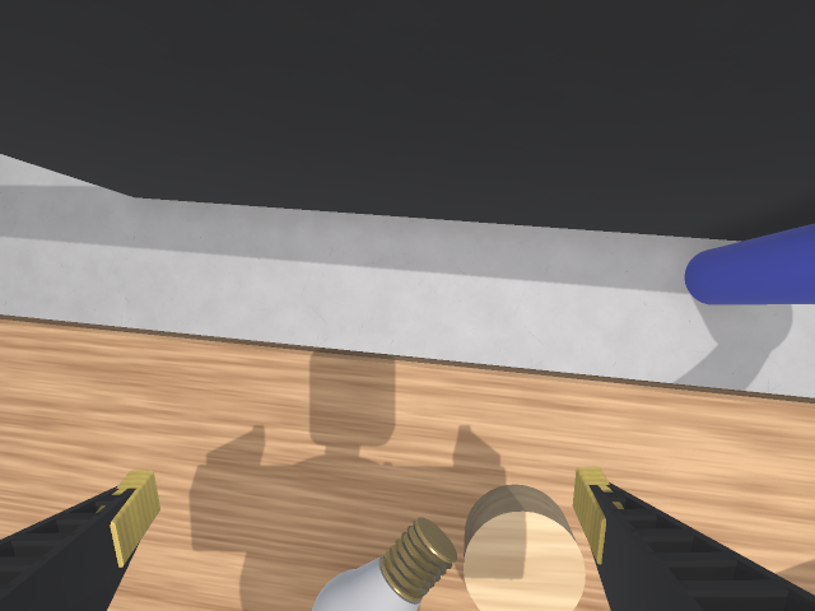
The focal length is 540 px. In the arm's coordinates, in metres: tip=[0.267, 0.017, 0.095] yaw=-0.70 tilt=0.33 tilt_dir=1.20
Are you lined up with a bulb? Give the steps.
Bulb: pixel (394, 574)
Going straight down, the gripper lands at: (426, 384)
Offset right in the image ≈ -0.013 m
Offset up in the image ≈ -0.079 m
Image right, in the arm's axes = (cos(yaw), sin(yaw)) = (cos(-0.70), sin(-0.70)) = (0.765, -0.644)
Image up, in the arm's axes = (-sin(yaw), cos(yaw)) = (0.644, 0.765)
Move = offset right · image right + offset up · image up = -0.013 · (0.765, -0.644) + (-0.079) · (0.644, 0.765) = (-0.061, -0.052) m
Goal = tip + move = (0.267, 0.017) + (-0.061, -0.052) = (0.206, -0.035) m
Distance to move = √((-0.061)² + (-0.052)²) = 0.080 m
Lined up (within 0.02 m)? 0.080 ≥ 0.02, so no
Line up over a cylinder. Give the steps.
Cylinder: pixel (521, 553)
Going straight down, the gripper lands at: (426, 384)
Offset right in the image ≈ 0.042 m
Offset up in the image ≈ -0.067 m
Image right, in the arm's axes = (cos(yaw), sin(yaw)) = (cos(-0.70), sin(-0.70)) = (0.765, -0.644)
Image up, in the arm's axes = (-sin(yaw), cos(yaw)) = (0.644, 0.765)
Move = offset right · image right + offset up · image up = 0.042 · (0.765, -0.644) + (-0.067) · (0.644, 0.765) = (-0.011, -0.078) m
Goal = tip + move = (0.267, 0.017) + (-0.011, -0.078) = (0.256, -0.061) m
Distance to move = √((-0.011)² + (-0.078)²) = 0.079 m
Lined up to begin with (within 0.02 m)? 0.079 ≥ 0.02, so no
